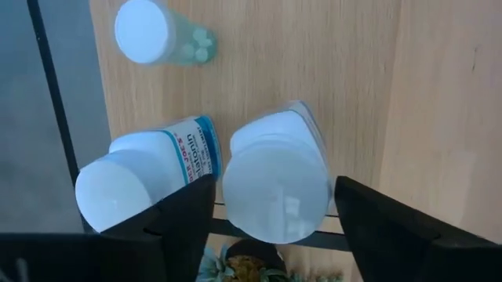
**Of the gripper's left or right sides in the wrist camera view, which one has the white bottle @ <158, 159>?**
left

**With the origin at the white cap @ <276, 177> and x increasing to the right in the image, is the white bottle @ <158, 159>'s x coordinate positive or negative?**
negative

